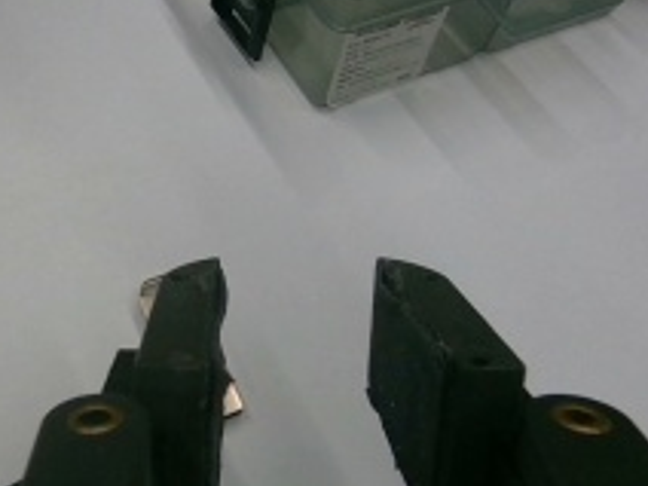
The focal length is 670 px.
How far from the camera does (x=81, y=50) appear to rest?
0.20m

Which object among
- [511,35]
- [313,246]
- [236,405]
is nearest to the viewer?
[236,405]

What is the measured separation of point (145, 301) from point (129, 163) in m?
0.04

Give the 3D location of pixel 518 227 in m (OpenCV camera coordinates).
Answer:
(0.053, -0.004, 0.193)

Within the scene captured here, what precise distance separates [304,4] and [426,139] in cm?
5.4

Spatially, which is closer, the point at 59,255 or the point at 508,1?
the point at 59,255

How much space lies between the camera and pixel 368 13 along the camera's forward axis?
0.569ft

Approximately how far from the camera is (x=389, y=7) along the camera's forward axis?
0.580 feet

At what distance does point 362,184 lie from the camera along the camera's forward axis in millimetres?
191

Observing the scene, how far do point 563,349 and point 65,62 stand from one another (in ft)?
0.53

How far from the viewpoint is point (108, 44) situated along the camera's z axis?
201 millimetres

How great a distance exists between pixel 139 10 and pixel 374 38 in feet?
0.26

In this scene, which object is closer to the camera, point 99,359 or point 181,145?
point 99,359

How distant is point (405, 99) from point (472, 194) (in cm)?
3.8

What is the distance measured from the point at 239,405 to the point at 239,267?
0.04 metres

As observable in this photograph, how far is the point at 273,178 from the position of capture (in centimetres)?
18.6

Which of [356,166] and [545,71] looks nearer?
[356,166]

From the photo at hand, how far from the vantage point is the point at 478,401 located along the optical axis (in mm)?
68

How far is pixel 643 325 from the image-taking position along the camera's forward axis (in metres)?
0.18

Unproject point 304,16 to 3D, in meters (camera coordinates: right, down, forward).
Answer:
(-0.006, -0.062, 0.186)

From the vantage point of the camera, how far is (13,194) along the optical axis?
0.17 meters

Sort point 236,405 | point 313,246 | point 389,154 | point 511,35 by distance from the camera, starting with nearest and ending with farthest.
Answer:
point 236,405 < point 313,246 < point 389,154 < point 511,35

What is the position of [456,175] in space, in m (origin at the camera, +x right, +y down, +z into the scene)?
(0.038, -0.019, 0.200)
